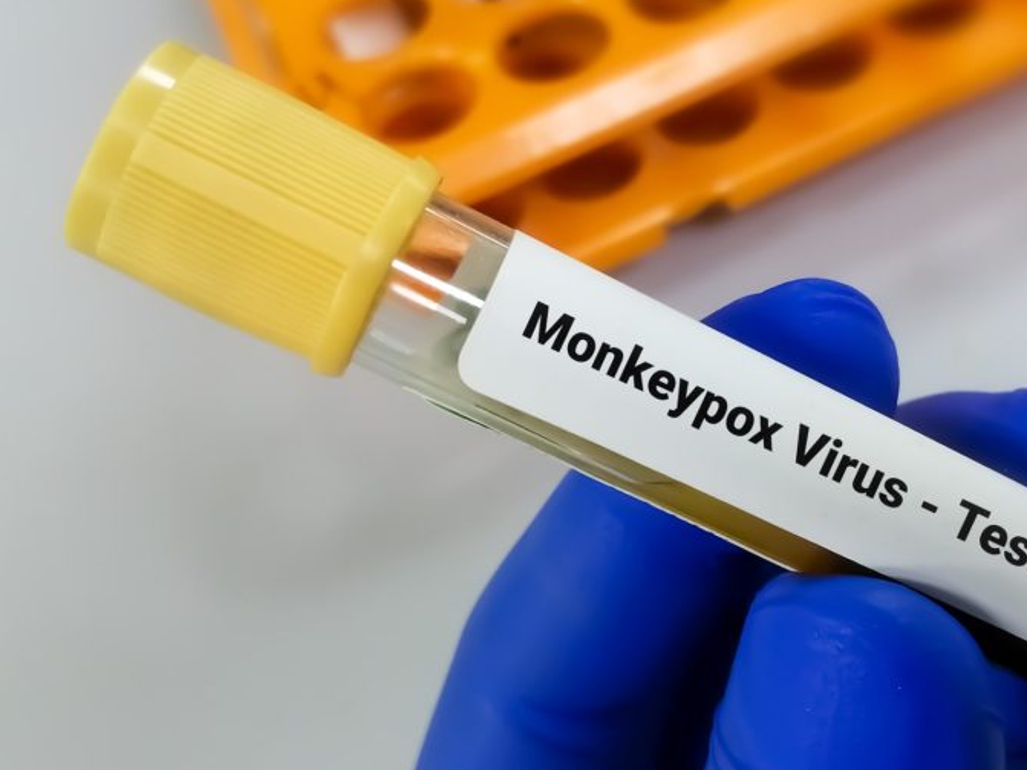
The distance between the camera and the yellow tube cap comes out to 13.6 centimeters.
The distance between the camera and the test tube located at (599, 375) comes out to 14.0 centimeters.
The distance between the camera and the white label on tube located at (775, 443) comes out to 14.4 centimeters.
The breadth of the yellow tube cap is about 1.8 centimeters.
